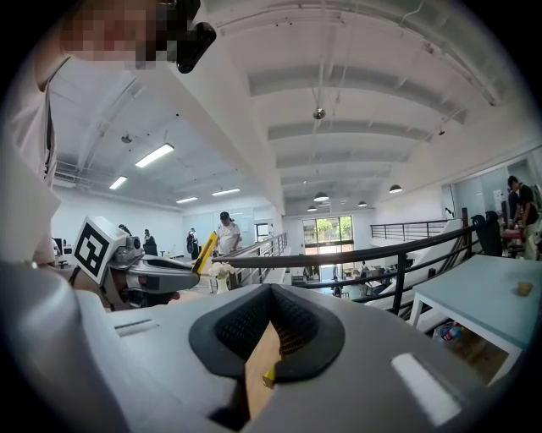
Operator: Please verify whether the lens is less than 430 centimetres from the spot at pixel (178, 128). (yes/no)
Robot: yes
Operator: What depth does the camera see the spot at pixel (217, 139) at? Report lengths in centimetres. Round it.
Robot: 115 centimetres
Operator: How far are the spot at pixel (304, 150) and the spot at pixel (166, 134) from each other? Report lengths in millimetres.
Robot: 4023 millimetres
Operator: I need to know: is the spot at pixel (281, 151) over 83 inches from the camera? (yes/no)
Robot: yes
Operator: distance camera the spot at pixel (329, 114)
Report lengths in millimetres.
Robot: 2391 millimetres
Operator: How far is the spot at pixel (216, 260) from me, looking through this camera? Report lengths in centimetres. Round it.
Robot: 104 centimetres
